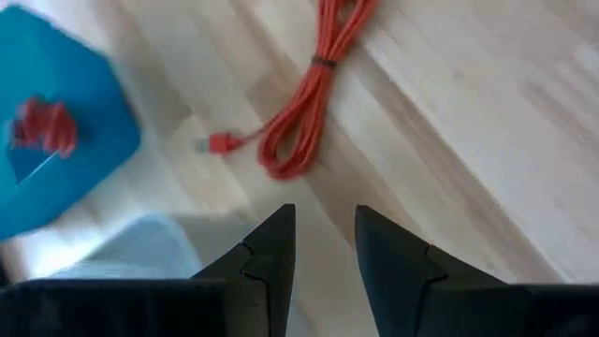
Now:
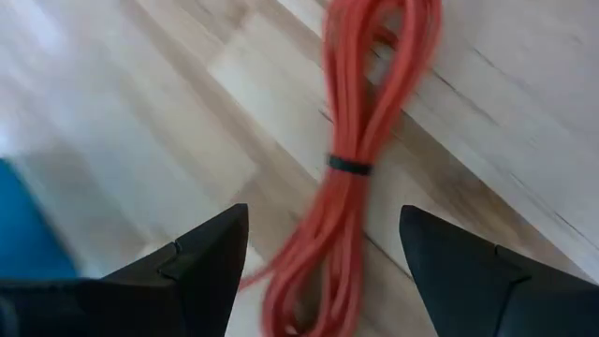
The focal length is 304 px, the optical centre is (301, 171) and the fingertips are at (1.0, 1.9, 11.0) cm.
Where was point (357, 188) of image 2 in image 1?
[325, 76]
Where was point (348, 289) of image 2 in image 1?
[310, 136]
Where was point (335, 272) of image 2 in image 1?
[305, 125]
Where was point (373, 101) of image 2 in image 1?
[341, 27]
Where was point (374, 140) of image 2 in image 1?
[339, 49]
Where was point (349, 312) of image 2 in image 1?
[309, 150]
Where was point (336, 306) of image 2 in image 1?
[302, 144]
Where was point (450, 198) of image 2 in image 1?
[378, 91]
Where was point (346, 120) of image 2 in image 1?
[325, 34]
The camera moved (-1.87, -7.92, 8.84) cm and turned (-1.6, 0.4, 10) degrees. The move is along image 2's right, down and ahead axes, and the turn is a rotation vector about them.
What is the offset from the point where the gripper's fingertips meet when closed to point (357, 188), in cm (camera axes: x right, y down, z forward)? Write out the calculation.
In image 1: (325, 76)
Lens distortion: small
With the camera's turn undone = (325, 76) rotated by (1.6, -0.4, -10) degrees = (305, 64)
Disparity in y = 64 - 188 = -124 px
Pixels from centre = 64 - 171 = -107 px
Depth = (focal length * move down - pixels from centre * move ahead) / disparity = (304 * (-7.92) - (-107) * 8.84) / (-124) = (-2407.68 - (-945.88)) / (-124) = -1461.8 / (-124) = 11.8 cm
Right of the camera = (x - centre x) * depth / focal length = (357 - 301) * 11.8 / 304 = 2.2 cm
Down from the camera = (y - centre y) * depth / focal length = (188 - 171) * 11.8 / 304 = 0.7 cm
From the fingertips = (right, down, depth) - fingertips = (2.2, 0.7, 11.8) - (1.0, 1.9, 11.0) = (1.2, -1.2, 0.8) cm
Between the fingers? maybe
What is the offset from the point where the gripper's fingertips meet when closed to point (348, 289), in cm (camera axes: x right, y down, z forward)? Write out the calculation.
In image 1: (310, 136)
Lens distortion: small
With the camera's turn undone = (310, 136) rotated by (1.6, -0.4, -10) degrees = (301, 127)
Disparity in y = 127 - 289 = -162 px
Pixels from centre = 127 - 171 = -44 px
Depth = (focal length * move down - pixels from centre * move ahead) / disparity = (304 * (-7.92) - (-44) * 8.84) / (-162) = (-2407.68 - (-388.96)) / (-162) = -2018.72 / (-162) = 12.5 cm
Right of the camera = (x - centre x) * depth / focal length = (348 - 301) * 12.5 / 304 = 1.9 cm
Down from the camera = (y - centre y) * depth / focal length = (289 - 171) * 12.5 / 304 = 4.9 cm
From the fingertips = (right, down, depth) - fingertips = (1.9, 4.9, 12.5) - (1.0, 1.9, 11.0) = (0.9, 3.0, 1.5) cm
Between the fingers? no
